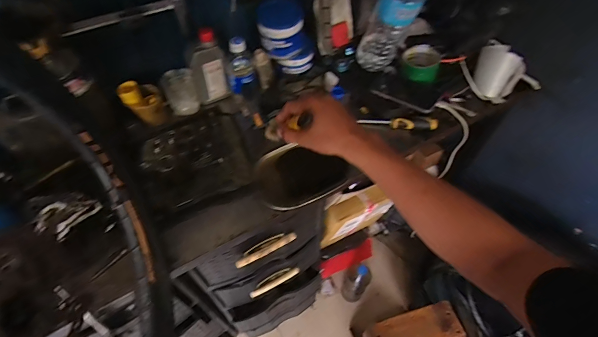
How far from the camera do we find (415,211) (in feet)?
1.448

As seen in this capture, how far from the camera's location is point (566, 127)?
81.4 cm

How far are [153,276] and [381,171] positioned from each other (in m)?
0.415

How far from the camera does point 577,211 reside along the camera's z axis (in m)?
0.943

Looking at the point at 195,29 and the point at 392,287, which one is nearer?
the point at 195,29

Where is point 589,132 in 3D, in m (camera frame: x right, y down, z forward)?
(0.655, -0.081, 0.775)

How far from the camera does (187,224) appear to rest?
2.221ft

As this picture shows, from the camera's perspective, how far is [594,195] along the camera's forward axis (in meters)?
0.891

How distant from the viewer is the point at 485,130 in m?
1.032

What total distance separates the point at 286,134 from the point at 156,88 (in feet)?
1.323

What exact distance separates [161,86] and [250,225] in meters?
0.376

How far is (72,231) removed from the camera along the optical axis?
0.672m

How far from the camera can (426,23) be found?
2.981ft

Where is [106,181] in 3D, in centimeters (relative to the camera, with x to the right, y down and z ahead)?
(-30.8, 2.1, 54.7)

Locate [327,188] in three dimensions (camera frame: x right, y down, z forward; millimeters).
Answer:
(57, 40, 689)

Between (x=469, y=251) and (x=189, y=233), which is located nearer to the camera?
(x=469, y=251)

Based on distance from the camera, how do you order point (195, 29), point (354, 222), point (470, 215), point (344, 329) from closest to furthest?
point (470, 215)
point (195, 29)
point (354, 222)
point (344, 329)

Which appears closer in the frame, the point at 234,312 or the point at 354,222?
the point at 234,312

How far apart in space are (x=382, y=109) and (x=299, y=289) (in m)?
0.643

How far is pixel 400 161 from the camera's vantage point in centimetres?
45.8

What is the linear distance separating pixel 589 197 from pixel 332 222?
690mm

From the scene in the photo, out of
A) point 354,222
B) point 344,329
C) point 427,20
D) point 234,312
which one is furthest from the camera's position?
point 344,329

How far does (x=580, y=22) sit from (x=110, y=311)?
964mm
